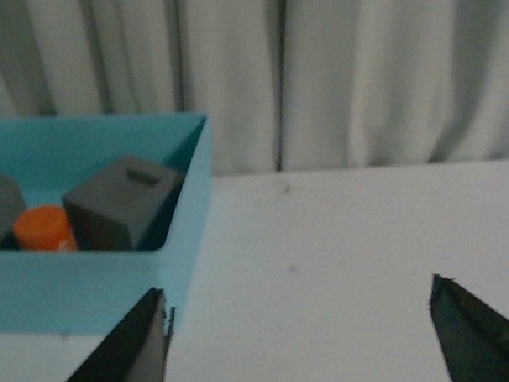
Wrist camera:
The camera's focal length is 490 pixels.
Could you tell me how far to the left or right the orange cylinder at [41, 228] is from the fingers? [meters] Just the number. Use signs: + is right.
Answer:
-0.186
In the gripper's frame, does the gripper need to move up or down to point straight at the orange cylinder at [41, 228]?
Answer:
down
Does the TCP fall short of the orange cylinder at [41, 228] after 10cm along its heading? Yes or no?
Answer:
yes
